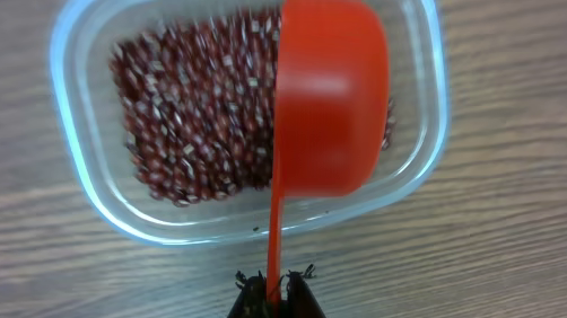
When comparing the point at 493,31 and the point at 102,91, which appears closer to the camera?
the point at 102,91

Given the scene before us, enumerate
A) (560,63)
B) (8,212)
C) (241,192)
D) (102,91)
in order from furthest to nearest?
1. (560,63)
2. (8,212)
3. (241,192)
4. (102,91)

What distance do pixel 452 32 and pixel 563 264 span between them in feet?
0.599

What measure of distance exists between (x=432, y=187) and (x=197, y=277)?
16.2cm

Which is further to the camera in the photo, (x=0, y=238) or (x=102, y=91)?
(x=0, y=238)

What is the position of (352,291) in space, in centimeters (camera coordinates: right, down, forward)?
(4.6, 8.8, 24.3)

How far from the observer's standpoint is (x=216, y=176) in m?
0.184

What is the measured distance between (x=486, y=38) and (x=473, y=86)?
0.030 m

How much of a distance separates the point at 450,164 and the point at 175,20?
0.607 ft

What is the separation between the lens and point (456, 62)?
229mm

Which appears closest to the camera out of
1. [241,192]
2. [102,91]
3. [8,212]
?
[102,91]

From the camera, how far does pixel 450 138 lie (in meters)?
0.235

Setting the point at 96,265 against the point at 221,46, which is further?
the point at 96,265

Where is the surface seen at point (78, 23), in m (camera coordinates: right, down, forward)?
(-0.077, -0.051, 0.138)

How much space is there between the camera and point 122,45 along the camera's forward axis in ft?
0.548

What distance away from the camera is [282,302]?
0.252 feet

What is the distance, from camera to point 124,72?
0.557 ft

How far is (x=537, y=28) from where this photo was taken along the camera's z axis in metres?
0.231

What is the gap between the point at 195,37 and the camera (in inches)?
6.95

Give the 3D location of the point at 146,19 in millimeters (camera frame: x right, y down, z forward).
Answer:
(-61, -62, 164)

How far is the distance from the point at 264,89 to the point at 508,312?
0.768ft

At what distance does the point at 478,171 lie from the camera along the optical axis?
24.0 centimetres

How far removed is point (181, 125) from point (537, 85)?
225 mm
